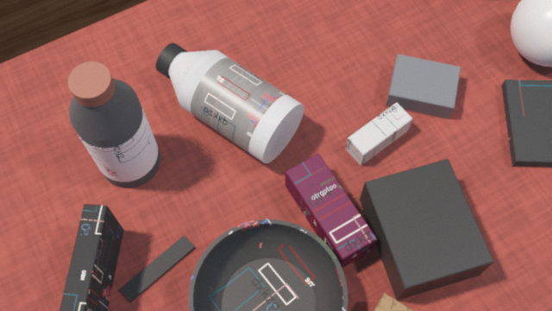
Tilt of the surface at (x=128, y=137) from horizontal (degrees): 90°
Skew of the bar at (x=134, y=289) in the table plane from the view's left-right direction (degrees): 43°
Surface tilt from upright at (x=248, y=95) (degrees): 90°
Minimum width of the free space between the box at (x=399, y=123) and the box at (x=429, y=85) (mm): 7 mm
